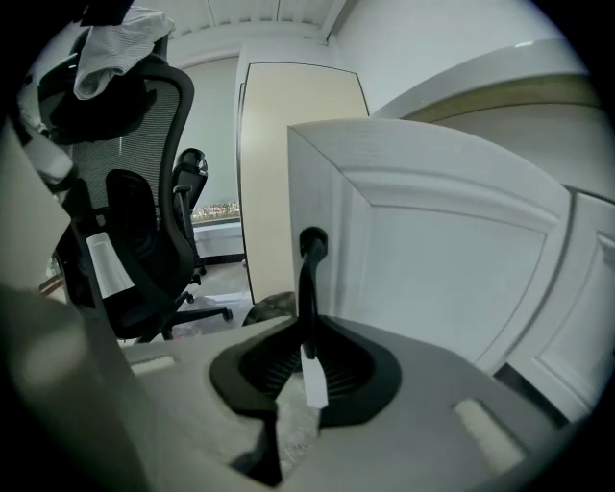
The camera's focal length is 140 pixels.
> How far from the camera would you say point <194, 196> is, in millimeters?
Its depth is about 993mm.
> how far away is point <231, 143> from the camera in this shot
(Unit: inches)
It's roughly 49.0in from the lens.
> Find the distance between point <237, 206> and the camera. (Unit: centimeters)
About 145.5cm.
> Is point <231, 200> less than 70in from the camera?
yes
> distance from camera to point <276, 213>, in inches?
30.9in from the camera.
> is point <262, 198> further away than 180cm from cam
no
